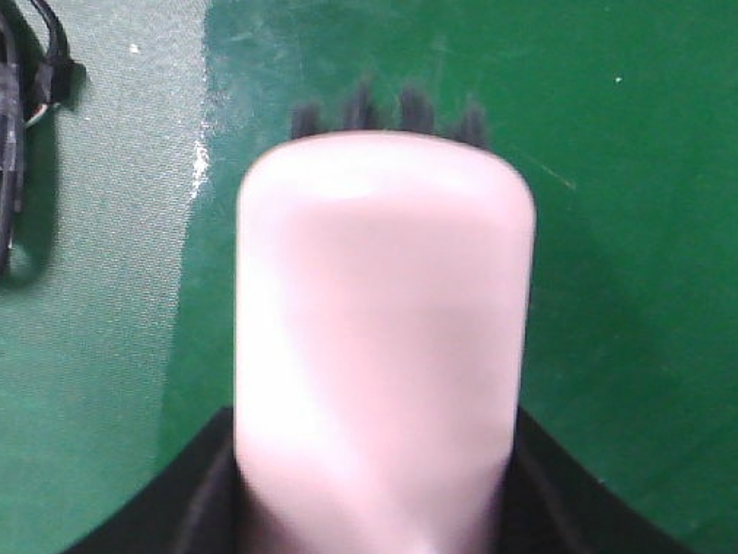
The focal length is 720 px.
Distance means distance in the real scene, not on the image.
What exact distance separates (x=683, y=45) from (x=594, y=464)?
6.11 inches

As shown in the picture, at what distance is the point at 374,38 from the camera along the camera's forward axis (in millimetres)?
253

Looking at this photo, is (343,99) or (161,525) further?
(343,99)

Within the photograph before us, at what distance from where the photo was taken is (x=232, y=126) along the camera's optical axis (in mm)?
255

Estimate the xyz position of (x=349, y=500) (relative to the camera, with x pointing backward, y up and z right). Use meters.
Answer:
(-0.087, -0.027, -0.002)

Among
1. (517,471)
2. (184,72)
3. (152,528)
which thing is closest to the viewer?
(152,528)

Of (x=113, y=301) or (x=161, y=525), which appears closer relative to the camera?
(x=161, y=525)

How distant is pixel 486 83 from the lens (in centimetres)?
25.3

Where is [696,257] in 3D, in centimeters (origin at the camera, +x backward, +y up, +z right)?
(-26.3, 0.7, 11.8)

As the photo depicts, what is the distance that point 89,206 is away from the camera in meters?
0.261

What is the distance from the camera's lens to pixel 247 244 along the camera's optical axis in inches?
4.04

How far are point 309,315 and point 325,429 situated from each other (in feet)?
0.052

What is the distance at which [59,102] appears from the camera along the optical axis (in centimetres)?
25.2

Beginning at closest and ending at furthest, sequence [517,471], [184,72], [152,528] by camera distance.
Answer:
1. [152,528]
2. [517,471]
3. [184,72]

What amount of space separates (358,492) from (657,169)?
202 mm

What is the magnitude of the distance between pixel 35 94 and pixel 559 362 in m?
0.206

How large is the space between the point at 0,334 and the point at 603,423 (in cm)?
22.6

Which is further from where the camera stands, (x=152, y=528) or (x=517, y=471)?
(x=517, y=471)

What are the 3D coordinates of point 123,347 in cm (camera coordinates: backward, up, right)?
(-26.8, -2.6, -9.1)

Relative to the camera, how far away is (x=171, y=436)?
273 mm

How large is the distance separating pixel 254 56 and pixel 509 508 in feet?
0.627

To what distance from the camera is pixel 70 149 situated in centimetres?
25.8

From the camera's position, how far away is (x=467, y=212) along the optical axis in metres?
0.097
